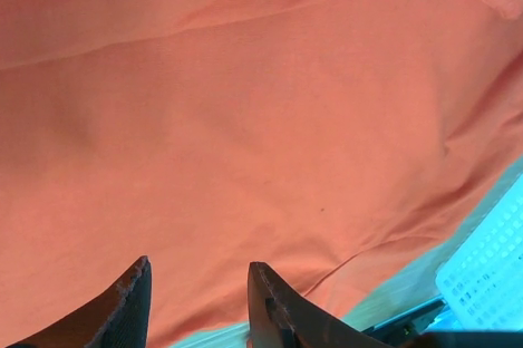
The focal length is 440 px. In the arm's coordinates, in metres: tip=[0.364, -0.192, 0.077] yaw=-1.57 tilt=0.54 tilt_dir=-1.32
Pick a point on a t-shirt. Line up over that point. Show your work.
T-shirt: pixel (78, 107)
Spot straight below the gripper: (131, 167)
Error right in the image ≈ -0.017 m
Error up in the image ≈ 0.035 m
Image right, in the arm's axes = (cos(yaw), sin(yaw)) = (cos(-1.57), sin(-1.57)) = (0.001, -1.000)
Image up, in the arm's axes = (-sin(yaw), cos(yaw)) = (1.000, 0.001)
Move = error right × image right + error up × image up = -0.017 × (0.001, -1.000) + 0.035 × (1.000, 0.001) = (0.035, 0.017) m
Goal = tip + move = (0.364, -0.192) + (0.035, 0.017) = (0.399, -0.175) m
Distance to move = √(0.035² + 0.017²) = 0.039 m
Lined up before moving (within 0.02 m)? 0.039 ≥ 0.02, so no
